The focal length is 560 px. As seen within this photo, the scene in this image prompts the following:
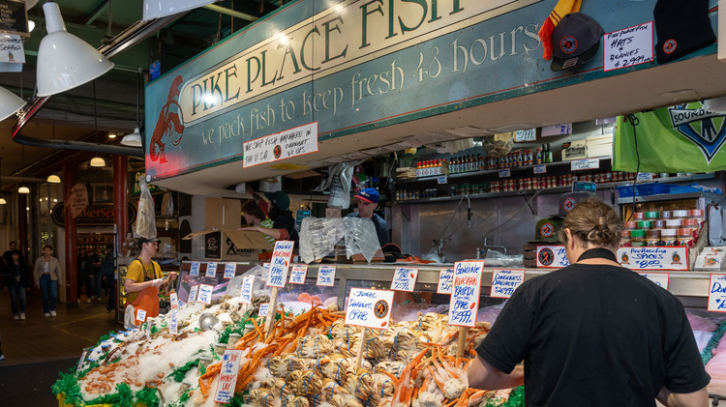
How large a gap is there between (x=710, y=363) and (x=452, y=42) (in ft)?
6.25

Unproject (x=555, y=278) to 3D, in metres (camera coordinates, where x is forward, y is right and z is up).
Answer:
(1.70, 0.59, -0.23)

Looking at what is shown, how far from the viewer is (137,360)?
369 cm

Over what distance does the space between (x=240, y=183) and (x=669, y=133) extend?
414 cm

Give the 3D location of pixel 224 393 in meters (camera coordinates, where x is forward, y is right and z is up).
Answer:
(2.91, -0.73, -1.00)

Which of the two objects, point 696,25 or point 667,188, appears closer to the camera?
point 696,25

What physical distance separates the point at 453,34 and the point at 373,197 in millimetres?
2426

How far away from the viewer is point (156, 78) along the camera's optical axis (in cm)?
622

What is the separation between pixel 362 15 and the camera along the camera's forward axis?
3.55 meters

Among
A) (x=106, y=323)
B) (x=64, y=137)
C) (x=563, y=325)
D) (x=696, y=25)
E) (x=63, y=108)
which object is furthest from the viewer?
(x=64, y=137)

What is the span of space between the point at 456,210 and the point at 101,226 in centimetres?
1775

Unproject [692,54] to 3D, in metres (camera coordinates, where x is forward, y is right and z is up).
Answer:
(2.04, 1.21, 0.55)

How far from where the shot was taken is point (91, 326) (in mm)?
12905

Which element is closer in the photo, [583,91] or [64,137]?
[583,91]

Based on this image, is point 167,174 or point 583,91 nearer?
point 583,91

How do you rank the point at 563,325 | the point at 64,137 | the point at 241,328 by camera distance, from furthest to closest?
the point at 64,137 → the point at 241,328 → the point at 563,325

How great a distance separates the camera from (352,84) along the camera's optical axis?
11.7ft

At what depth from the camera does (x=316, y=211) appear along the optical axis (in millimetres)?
11373

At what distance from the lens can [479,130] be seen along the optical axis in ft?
10.8

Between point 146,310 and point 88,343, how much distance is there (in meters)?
6.09

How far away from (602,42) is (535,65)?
31 cm

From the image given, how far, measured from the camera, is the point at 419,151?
10.1 m

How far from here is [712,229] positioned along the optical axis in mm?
5339
